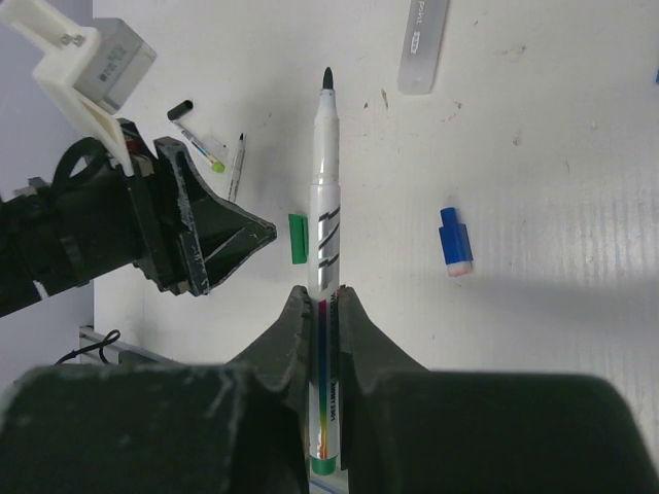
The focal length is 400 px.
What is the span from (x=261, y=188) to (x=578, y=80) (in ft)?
0.843

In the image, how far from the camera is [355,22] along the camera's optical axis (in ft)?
0.968

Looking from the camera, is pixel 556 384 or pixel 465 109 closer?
pixel 556 384

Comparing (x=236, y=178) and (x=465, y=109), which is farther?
(x=236, y=178)

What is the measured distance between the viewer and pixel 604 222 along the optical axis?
0.191m

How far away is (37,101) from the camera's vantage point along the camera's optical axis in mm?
698

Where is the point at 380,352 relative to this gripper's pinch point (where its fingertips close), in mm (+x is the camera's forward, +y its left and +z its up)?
(-63, -12, -5)

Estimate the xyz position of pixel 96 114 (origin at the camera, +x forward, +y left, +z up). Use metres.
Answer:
(0.196, 0.116, 0.067)

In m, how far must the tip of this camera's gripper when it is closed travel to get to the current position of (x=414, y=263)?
0.126

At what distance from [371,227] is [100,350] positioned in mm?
481

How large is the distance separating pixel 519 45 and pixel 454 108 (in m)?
0.046

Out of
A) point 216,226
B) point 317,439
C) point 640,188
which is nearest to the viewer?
point 317,439

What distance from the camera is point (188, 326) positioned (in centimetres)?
46.2

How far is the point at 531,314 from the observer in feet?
0.700

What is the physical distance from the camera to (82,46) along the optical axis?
0.187 meters

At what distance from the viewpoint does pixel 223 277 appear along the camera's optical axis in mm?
280

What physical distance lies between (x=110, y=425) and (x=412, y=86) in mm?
262

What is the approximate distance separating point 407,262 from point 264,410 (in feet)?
0.761

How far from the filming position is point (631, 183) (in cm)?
18.4

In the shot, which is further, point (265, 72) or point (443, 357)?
point (265, 72)

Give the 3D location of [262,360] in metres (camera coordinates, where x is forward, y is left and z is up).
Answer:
(0.081, 0.014, -0.022)

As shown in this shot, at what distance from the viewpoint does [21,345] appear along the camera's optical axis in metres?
0.680

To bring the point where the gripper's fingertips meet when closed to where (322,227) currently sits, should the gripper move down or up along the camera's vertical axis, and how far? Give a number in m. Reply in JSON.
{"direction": "up", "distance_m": 0.024}

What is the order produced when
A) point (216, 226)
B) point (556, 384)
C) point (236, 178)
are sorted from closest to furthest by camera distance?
1. point (556, 384)
2. point (216, 226)
3. point (236, 178)

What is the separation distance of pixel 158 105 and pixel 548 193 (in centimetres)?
48.6

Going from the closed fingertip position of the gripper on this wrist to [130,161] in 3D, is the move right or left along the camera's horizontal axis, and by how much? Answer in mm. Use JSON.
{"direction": "left", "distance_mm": 107}

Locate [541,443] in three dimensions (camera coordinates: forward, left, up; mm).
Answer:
(31, -16, -15)
